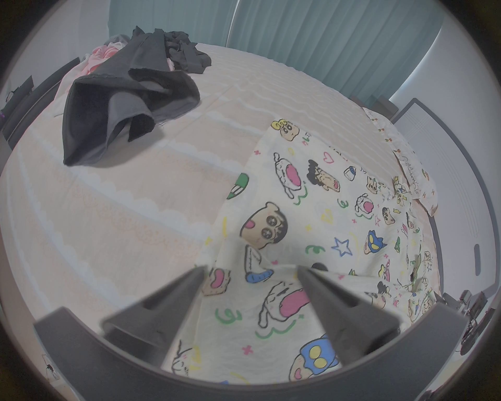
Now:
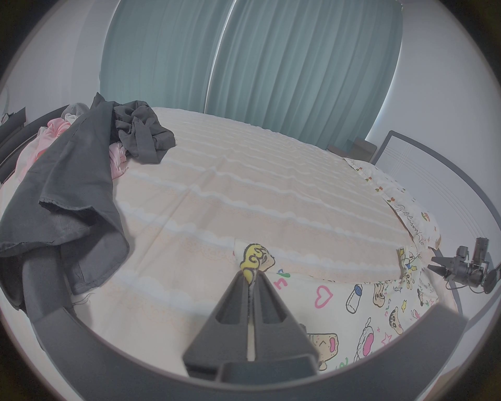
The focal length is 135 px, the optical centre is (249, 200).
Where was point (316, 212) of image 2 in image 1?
[324, 120]
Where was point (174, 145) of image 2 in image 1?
[210, 65]
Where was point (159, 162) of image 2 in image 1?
[202, 73]
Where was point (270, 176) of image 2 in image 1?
[290, 93]
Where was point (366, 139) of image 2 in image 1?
[390, 99]
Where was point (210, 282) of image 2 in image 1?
[252, 120]
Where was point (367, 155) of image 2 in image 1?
[388, 114]
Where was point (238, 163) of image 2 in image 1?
[264, 80]
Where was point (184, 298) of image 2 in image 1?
[237, 123]
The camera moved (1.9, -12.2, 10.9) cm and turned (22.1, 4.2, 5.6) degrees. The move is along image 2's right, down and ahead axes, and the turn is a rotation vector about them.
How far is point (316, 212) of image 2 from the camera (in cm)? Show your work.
Match in image 1: (324, 120)
Lens distortion: too large to triangulate
Estimated depth ≈ 25.8 cm
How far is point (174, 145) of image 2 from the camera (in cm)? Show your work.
Match in image 1: (210, 65)
Lens distortion: too large to triangulate
Estimated depth ≈ 32.8 cm
